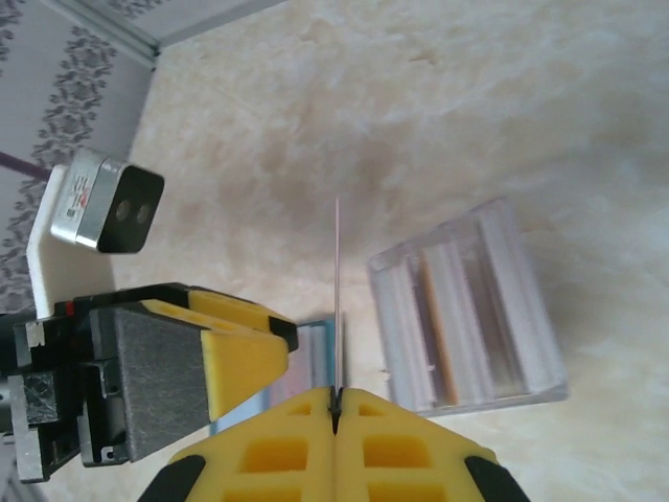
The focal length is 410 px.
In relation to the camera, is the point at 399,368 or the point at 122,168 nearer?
the point at 122,168

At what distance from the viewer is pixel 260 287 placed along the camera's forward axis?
1.327ft

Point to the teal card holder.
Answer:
[327, 323]

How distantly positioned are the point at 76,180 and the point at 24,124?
0.611 meters

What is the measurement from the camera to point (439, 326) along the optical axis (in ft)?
0.718

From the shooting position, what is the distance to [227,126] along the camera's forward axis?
505 millimetres

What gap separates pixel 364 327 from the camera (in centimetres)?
32.2

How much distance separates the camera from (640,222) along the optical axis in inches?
8.96

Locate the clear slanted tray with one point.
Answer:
(470, 314)

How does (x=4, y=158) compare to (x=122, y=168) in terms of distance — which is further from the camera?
(x=4, y=158)

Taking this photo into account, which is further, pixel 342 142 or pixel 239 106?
pixel 239 106

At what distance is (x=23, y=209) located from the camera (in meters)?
0.639

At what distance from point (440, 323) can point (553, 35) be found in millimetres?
220

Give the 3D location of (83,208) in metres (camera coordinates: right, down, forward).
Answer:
(-0.105, -0.020, 0.171)

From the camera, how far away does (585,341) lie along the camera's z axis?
0.231 m

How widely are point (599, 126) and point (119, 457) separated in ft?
1.009

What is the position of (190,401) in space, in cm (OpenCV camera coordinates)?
(-5.4, 5.5, 15.4)

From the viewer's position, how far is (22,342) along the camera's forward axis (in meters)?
0.153

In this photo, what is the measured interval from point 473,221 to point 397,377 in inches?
3.79
